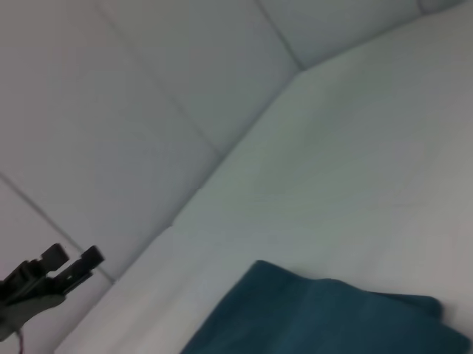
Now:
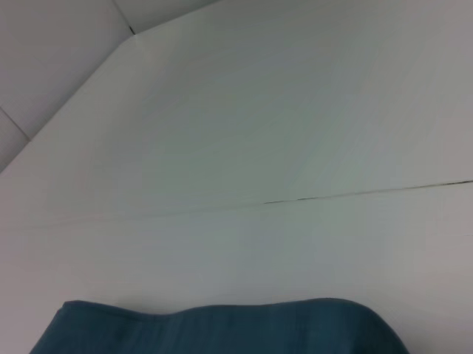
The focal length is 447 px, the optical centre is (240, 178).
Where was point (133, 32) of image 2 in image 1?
[302, 69]
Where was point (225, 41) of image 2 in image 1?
[378, 76]
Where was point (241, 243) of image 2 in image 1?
[368, 236]
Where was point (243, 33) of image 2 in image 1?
[394, 69]
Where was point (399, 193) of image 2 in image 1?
out of view
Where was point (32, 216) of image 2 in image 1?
[225, 213]
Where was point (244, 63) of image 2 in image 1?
[391, 96]
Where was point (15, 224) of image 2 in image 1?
[213, 218]
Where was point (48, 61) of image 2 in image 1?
[237, 97]
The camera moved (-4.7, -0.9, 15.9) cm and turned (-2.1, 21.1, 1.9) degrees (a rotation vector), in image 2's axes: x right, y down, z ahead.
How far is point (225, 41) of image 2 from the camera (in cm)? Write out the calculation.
Match in image 1: (378, 76)
Lens distortion: small
Without the rotation = (378, 76) rotated by (2.1, -21.1, -1.9) degrees = (206, 61)
Parallax in y = 61 − 41 = 20 px
Pixels from centre = 61 − 178 = -117 px
Depth = (focal length × move down − pixels from centre × move ahead) ÷ parallax = (447 × (-0.9) − (-117) × 15.9) ÷ 20 = (-402.3 − (-1860.3)) ÷ 20 = 1458 ÷ 20 = 72.9 cm
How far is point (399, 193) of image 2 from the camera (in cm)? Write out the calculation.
Match in image 1: out of view, so can't triangulate
Depth ≈ 32.2 cm
